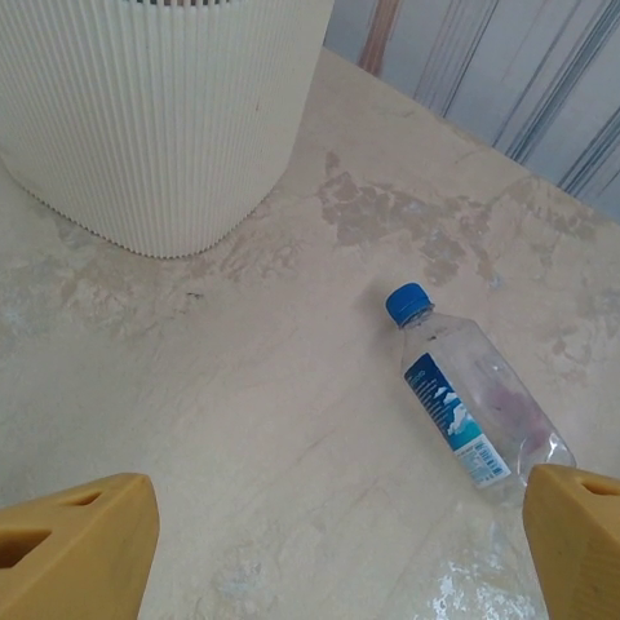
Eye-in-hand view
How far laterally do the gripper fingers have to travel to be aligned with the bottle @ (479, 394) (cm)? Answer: Right: 9.2 centimeters
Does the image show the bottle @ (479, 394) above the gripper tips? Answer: Yes
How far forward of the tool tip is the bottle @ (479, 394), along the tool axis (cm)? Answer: 19.6 centimeters
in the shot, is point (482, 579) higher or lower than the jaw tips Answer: Lower
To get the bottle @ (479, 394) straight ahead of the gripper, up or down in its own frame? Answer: Down
